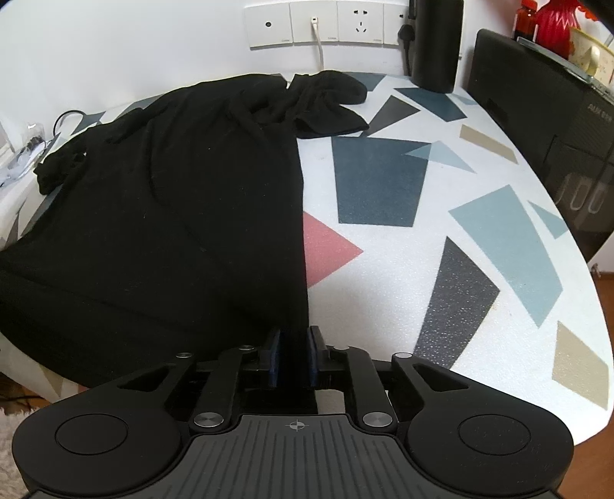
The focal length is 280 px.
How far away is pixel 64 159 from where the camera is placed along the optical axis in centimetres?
35.4

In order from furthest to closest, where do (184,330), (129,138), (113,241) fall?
(129,138) → (113,241) → (184,330)

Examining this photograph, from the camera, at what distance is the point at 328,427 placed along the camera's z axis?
5.6cm

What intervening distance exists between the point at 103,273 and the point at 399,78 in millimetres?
567

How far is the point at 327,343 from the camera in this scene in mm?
172

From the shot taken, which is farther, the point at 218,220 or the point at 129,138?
the point at 129,138

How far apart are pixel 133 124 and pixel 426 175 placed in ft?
1.442

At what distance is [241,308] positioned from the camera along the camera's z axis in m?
0.170

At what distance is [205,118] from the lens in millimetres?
350

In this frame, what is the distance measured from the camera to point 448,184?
0.822 ft

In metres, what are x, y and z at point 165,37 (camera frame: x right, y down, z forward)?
(-0.269, -0.482, 0.412)

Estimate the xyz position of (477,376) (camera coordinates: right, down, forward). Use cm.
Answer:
(11.7, 6.9, 14.7)

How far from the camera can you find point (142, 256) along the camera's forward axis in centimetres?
19.8

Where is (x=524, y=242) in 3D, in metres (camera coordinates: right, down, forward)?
(0.213, -0.023, 0.201)

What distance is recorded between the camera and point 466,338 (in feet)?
0.534

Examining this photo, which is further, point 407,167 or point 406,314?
point 407,167

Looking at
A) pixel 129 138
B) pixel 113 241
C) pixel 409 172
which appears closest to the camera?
pixel 113 241

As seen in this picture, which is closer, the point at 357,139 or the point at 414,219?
the point at 414,219

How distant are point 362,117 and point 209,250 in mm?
251

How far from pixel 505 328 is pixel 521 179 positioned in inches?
8.41

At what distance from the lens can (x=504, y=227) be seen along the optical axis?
0.213 metres

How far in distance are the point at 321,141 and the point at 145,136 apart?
0.814 feet

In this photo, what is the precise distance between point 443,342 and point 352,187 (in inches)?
6.21
